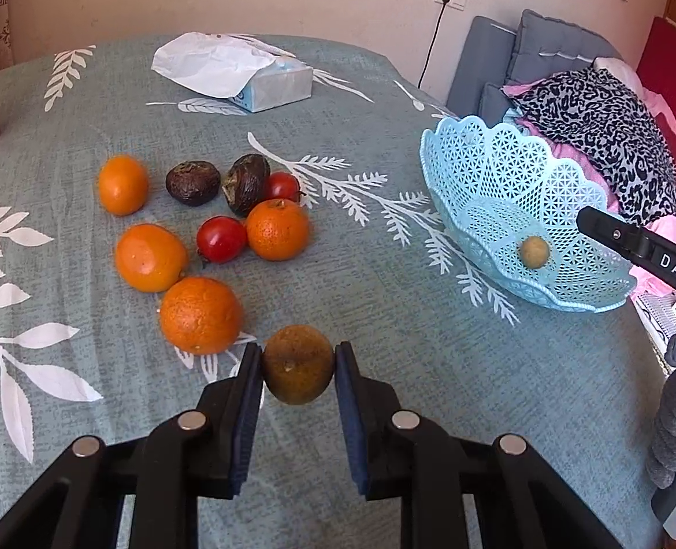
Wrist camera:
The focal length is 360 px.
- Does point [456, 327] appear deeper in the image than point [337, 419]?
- Yes
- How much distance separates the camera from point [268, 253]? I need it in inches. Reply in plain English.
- I'd say 8.1 inches.
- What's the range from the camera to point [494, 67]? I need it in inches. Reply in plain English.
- It's 50.2 inches away.
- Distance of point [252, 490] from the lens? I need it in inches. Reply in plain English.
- About 5.1 inches.
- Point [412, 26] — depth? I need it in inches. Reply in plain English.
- I'd estimate 44.1 inches.
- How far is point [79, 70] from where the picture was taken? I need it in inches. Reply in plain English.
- It's roughly 12.4 inches from the lens.
